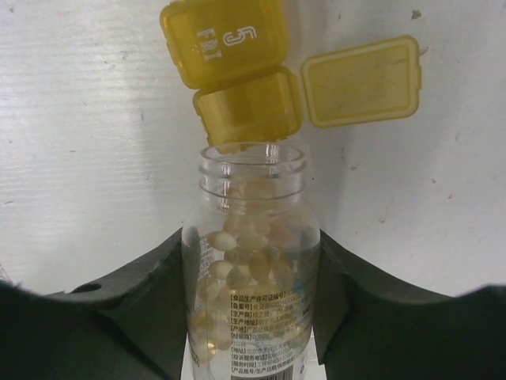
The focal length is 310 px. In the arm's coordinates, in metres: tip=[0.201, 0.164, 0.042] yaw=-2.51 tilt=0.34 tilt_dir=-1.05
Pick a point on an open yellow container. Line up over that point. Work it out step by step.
Open yellow container: pixel (249, 115)
Going straight down, the gripper lands at: (251, 228)
Gap right in the image ≈ 0.000 m
Gap up in the image ≈ 0.054 m
Image right, in the arm's axes = (cos(yaw), sin(yaw)) = (cos(-2.51), sin(-2.51)) = (-0.807, -0.590)
Image up, in the arm's axes = (-sin(yaw), cos(yaw)) = (0.590, -0.807)
Move = gap right · image right + gap up · image up = 0.000 · (-0.807, -0.590) + 0.054 · (0.590, -0.807) = (0.032, -0.044) m
Target = tip + move = (0.201, 0.164) + (0.032, -0.044) = (0.233, 0.120) m
Length of the move = √(0.032² + (-0.044)²) = 0.054 m
Already lined up (within 0.02 m)? 0.054 ≥ 0.02, so no
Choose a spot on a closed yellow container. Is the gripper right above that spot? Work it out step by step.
Closed yellow container: pixel (224, 39)
Going straight down, the gripper lands at: (251, 228)
Gap right in the image ≈ -0.009 m
Gap up in the image ≈ 0.083 m
Image right, in the arm's axes = (cos(yaw), sin(yaw)) = (cos(-2.51), sin(-2.51)) = (-0.807, -0.590)
Image up, in the arm's axes = (-sin(yaw), cos(yaw)) = (0.590, -0.807)
Move = gap right · image right + gap up · image up = -0.009 · (-0.807, -0.590) + 0.083 · (0.590, -0.807) = (0.056, -0.062) m
Target = tip + move = (0.201, 0.164) + (0.056, -0.062) = (0.257, 0.102) m
Length of the move = √(0.056² + (-0.062)²) = 0.084 m
Lined up (within 0.02 m)? 0.084 ≥ 0.02, so no
